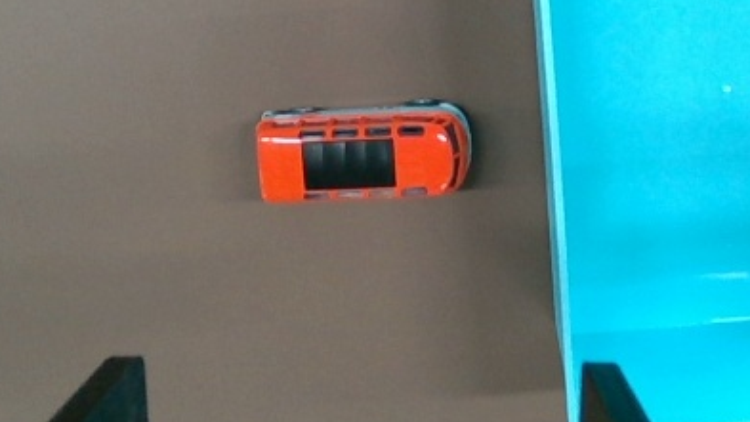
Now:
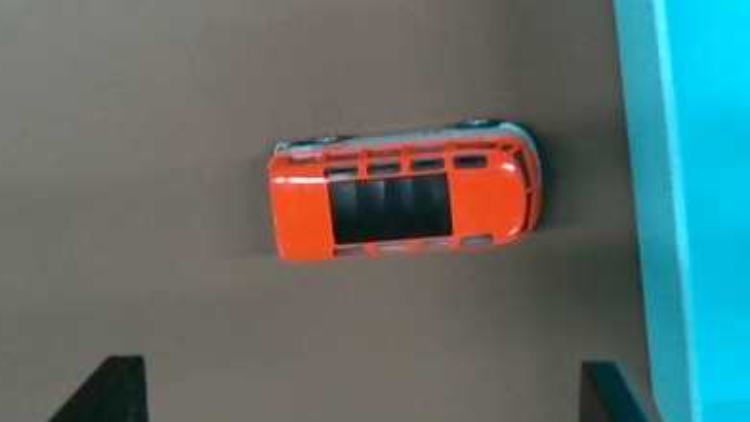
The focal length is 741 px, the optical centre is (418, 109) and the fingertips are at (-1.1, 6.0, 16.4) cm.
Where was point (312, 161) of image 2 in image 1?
[290, 125]
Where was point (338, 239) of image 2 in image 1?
[308, 187]
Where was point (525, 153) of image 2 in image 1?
[455, 127]
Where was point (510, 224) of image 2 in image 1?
[441, 180]
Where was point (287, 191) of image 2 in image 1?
[269, 149]
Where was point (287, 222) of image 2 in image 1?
[269, 173]
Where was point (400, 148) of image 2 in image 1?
[358, 118]
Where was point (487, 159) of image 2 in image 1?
[424, 130]
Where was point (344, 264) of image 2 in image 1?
[313, 207]
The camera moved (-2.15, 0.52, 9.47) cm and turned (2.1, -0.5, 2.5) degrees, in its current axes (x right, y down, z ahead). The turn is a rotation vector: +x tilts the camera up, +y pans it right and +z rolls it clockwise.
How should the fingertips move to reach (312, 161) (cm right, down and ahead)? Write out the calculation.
Same point in image 1: (290, 125)
Lens distortion: small
Corrected for the turn = (290, 125) rotated by (-2.1, 0.5, -2.5) degrees = (298, 158)
Disparity in x = 298 - 312 = -14 px
Pixels from centre = 298 - 418 = -120 px
Depth = (focal length * move right - pixels from centre * move ahead) / disparity = (741 * (-2.15) - (-120) * 9.47) / (-14) = (-1593.15 - (-1136.4)) / (-14) = -456.75 / (-14) = 32.6 cm
Right of the camera = (x - centre x) * depth / focal length = (312 - 418) * 32.6 / 741 = -4.7 cm
Down from the camera = (y - centre y) * depth / focal length = (161 - 109) * 32.6 / 741 = 2.3 cm
From the fingertips = (right, down, depth) - fingertips = (-4.7, 2.3, 32.6) - (-1.1, 6.0, 16.4) = (-3.6, -3.7, 16.2) cm
Between the fingers? no
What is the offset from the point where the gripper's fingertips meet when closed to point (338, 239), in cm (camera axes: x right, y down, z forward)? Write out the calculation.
Same point in image 1: (308, 187)
Lens distortion: small
Corrected for the turn = (308, 187) rotated by (-2.1, 0.5, -2.5) degrees = (318, 219)
Disparity in x = 318 - 338 = -20 px
Pixels from centre = 318 - 418 = -100 px
Depth = (focal length * move right - pixels from centre * move ahead) / disparity = (741 * (-2.15) - (-100) * 9.47) / (-20) = (-1593.15 - (-947)) / (-20) = -646.15 / (-20) = 32.3 cm
Right of the camera = (x - centre x) * depth / focal length = (338 - 418) * 32.3 / 741 = -3.5 cm
Down from the camera = (y - centre y) * depth / focal length = (239 - 109) * 32.3 / 741 = 5.7 cm
From the fingertips = (right, down, depth) - fingertips = (-3.5, 5.7, 32.3) - (-1.1, 6.0, 16.4) = (-2.4, -0.3, 15.9) cm
Between the fingers? no
